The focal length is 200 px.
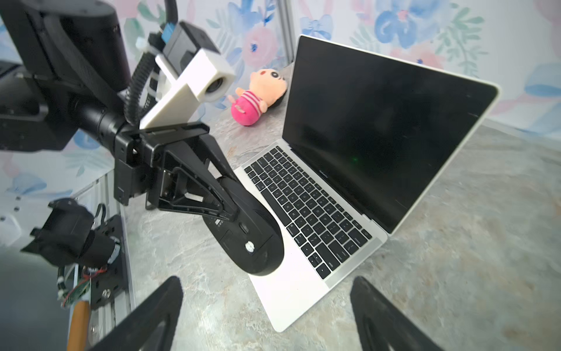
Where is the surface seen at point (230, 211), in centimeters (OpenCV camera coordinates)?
(-3.3, 3.0, 17.5)

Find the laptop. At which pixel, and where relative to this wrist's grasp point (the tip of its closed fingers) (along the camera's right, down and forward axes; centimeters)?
(292,283), offset (3.7, 10.6, 21.2)

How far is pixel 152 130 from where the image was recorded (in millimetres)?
169

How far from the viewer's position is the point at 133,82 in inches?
6.05

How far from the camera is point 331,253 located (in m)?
0.316

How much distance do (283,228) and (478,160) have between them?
0.360 m

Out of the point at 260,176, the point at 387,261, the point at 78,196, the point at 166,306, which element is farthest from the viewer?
the point at 78,196

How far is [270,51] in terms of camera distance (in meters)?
0.732

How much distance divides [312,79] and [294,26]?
0.465m

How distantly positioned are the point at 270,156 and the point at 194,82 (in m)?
0.329

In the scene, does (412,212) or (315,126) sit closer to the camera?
(412,212)

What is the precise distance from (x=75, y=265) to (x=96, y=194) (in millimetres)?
202

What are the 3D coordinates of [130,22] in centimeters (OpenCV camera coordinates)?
(-34.0, -35.3, 48.4)

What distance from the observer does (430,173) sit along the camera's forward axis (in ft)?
0.780

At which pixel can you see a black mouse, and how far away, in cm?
(245,240), 17.8 cm

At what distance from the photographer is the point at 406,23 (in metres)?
0.424

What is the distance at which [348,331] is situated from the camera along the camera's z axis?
26.1 centimetres

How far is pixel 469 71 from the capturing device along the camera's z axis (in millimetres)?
382

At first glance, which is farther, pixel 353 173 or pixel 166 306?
pixel 353 173
